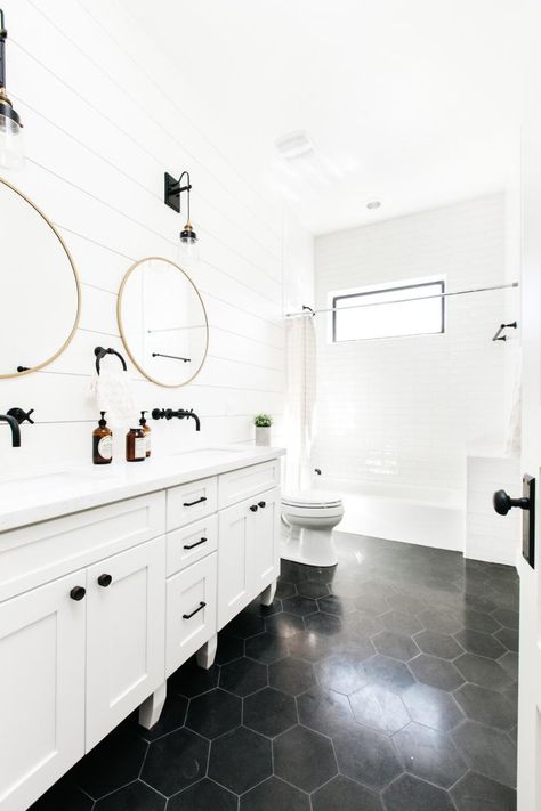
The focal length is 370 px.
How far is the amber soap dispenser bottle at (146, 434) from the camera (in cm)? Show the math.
Endpoints: (142, 411), (150, 456)
Actual size ~ 21.1 cm
Size in pixels = sqrt((150 - 142)**2 + (456 - 411)**2) = 46 px
Distance = focal length * actual size / size in pixels = 370 * 21.1 / 46 = 169.7 cm
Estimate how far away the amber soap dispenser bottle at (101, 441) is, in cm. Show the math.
Endpoints: (102, 410), (102, 465)
Actual size ~ 21.9 cm
Size in pixels = 465 - 410 = 55 px
Distance = focal length * actual size / size in pixels = 370 * 21.9 / 55 = 147.3 cm
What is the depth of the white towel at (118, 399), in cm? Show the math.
Endpoints: (115, 371), (115, 427)
Actual size ~ 22.9 cm
Size in pixels = 427 - 371 = 56 px
Distance = focal length * actual size / size in pixels = 370 * 22.9 / 56 = 151.3 cm
